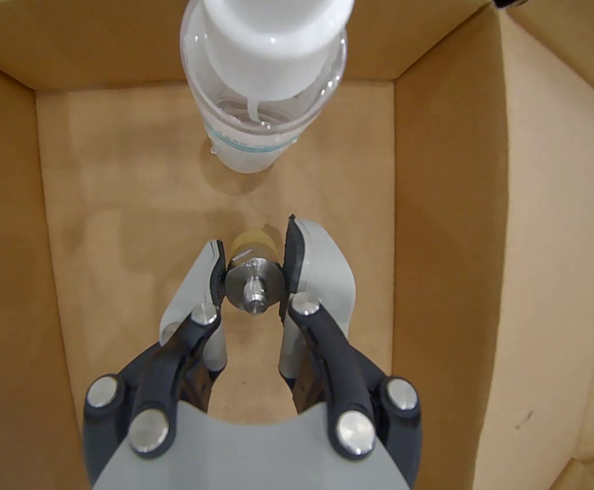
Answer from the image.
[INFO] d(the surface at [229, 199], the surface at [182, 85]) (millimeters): 68
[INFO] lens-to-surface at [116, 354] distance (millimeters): 154
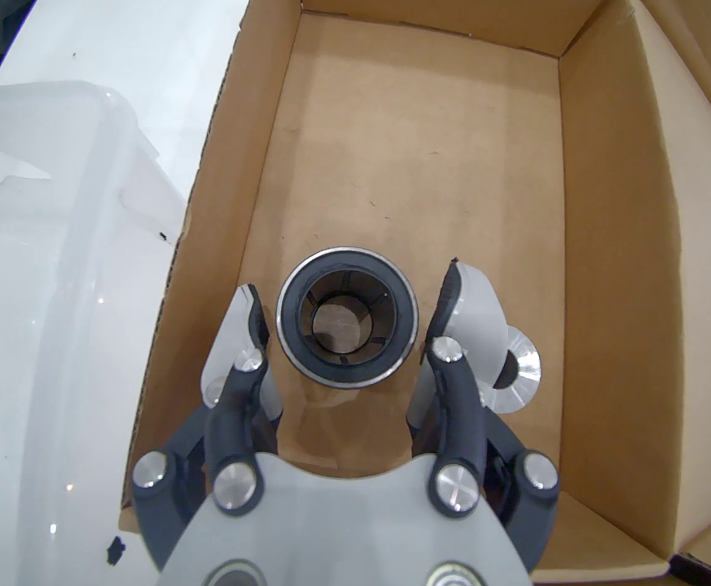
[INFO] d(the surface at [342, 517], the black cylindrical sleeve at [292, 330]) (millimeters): 60
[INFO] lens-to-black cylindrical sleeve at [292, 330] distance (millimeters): 104
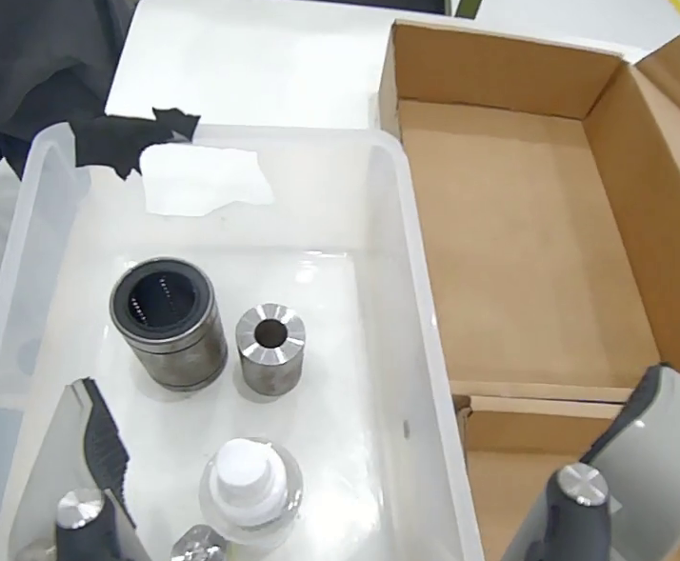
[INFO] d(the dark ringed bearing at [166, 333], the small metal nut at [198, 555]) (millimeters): 106
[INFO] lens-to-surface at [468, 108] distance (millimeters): 455
